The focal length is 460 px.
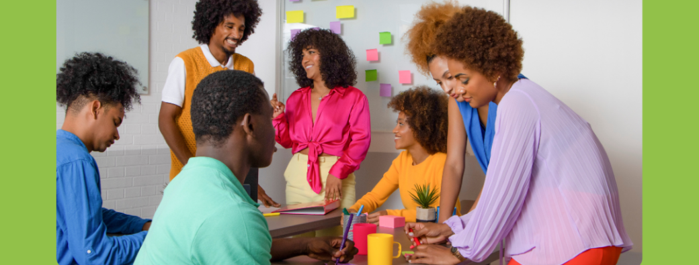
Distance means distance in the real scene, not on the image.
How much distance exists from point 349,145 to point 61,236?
1.57 metres

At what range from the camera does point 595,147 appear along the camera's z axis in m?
1.17

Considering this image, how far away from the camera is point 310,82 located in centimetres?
300

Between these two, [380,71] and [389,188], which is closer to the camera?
[389,188]

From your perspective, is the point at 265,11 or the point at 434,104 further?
the point at 265,11

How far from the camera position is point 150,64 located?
4.03m

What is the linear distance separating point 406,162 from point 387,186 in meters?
0.16

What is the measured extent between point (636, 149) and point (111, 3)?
391 centimetres

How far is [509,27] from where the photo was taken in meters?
1.36

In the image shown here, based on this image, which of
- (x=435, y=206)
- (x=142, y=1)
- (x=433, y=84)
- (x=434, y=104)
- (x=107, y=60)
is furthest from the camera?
(x=142, y=1)

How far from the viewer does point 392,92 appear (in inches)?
133

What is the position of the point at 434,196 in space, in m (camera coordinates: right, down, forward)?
(0.40, 0.30, 2.18)

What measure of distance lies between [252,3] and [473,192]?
1.85m

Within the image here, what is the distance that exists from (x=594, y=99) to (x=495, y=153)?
181 centimetres

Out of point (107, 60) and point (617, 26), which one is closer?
point (107, 60)

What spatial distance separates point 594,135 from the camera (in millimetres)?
1203

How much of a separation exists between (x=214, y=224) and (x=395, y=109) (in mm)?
1903

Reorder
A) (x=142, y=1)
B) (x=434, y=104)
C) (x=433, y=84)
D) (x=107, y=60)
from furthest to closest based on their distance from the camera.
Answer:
(x=142, y=1) > (x=433, y=84) > (x=434, y=104) > (x=107, y=60)

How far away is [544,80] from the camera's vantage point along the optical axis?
109 inches

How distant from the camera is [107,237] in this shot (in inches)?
55.8

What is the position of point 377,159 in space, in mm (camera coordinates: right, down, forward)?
(209, 201, 3457)

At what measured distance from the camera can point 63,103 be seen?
5.57ft

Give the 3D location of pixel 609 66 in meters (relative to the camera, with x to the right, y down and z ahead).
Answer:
(1.46, -0.37, 2.60)
